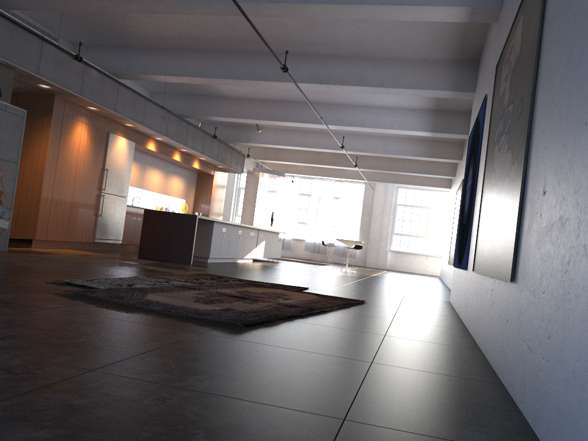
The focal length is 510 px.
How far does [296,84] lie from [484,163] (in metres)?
4.03

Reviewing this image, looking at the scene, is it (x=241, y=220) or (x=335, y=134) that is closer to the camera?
(x=335, y=134)

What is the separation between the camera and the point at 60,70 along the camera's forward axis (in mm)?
8276

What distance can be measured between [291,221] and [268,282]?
52.5 ft

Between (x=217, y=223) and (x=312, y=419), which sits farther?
(x=217, y=223)

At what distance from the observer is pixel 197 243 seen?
11022 millimetres

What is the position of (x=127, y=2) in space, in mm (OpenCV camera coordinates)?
(-2429, -2956, 6546)

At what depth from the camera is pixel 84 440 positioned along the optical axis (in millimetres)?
1492

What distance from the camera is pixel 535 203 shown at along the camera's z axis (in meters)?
2.61

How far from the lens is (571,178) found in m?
1.99

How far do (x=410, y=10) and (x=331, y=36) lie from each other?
242cm

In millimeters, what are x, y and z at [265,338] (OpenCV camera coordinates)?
(-335, 707, 3365)

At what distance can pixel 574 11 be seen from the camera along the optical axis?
2.26m

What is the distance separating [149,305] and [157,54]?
7.00 m

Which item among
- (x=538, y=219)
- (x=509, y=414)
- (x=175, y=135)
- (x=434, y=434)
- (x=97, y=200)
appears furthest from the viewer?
(x=175, y=135)

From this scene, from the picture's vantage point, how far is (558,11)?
8.53 ft

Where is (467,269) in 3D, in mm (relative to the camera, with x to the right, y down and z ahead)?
(1780, 438, 5951)

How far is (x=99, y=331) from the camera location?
2.96 meters

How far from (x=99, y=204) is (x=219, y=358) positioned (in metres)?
8.75

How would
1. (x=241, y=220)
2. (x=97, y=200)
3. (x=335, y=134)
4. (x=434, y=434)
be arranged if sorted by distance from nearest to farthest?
(x=434, y=434) → (x=97, y=200) → (x=335, y=134) → (x=241, y=220)

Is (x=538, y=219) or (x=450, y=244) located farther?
(x=450, y=244)

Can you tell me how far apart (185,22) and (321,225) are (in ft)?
51.1

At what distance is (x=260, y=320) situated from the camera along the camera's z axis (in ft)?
12.8
